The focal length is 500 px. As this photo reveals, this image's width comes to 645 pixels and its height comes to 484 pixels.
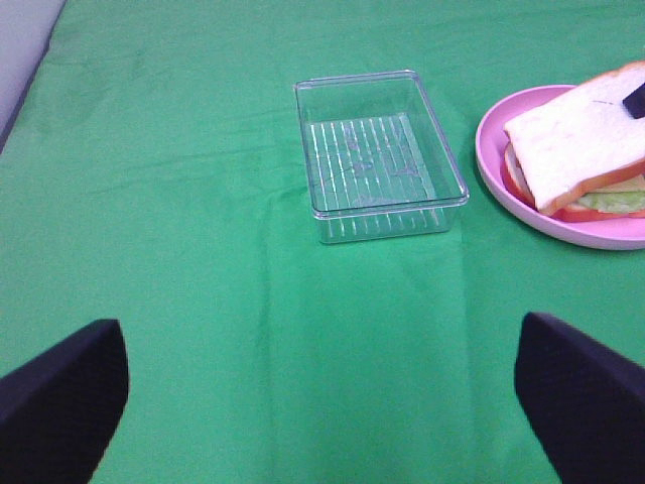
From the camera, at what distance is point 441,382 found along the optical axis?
0.36 metres

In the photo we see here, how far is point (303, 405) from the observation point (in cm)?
35.6

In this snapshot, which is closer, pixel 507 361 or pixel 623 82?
pixel 507 361

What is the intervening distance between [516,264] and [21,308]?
0.42 metres

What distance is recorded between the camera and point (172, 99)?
0.59 m

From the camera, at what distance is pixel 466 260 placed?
434 mm

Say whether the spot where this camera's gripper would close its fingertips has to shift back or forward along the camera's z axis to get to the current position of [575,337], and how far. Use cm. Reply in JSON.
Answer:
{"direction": "back", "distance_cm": 1.7}

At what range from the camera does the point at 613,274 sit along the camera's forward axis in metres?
0.42

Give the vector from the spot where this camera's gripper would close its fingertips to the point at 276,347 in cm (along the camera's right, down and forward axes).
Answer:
(-3.4, 6.7, 26.4)

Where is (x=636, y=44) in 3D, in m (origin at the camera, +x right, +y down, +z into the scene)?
(0.406, -0.225, 0.644)

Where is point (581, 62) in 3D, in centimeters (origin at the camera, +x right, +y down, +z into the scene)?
(32.2, -19.5, 62.1)

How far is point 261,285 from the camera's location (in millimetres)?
421

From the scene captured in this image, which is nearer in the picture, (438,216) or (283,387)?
(283,387)

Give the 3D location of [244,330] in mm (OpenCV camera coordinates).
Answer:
(-60, 87, 395)

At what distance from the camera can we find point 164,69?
0.63 metres

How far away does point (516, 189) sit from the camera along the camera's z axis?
1.511 ft

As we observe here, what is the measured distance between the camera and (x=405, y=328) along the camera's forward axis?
1.291 feet

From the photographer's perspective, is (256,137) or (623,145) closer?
(623,145)

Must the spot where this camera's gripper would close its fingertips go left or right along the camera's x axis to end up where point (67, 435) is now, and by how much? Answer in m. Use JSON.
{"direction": "left", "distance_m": 0.048}

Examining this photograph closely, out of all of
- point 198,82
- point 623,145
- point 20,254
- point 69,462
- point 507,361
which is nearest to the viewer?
point 69,462

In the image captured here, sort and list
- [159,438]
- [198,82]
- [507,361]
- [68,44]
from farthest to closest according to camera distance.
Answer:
[68,44] > [198,82] > [507,361] > [159,438]

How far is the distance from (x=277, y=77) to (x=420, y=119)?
0.652 feet

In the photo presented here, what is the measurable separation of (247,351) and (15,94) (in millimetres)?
449

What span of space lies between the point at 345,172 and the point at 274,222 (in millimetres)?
94

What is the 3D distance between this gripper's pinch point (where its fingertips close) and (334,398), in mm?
257

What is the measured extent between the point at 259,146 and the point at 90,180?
174 mm

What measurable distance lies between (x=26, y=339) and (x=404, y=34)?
558 millimetres
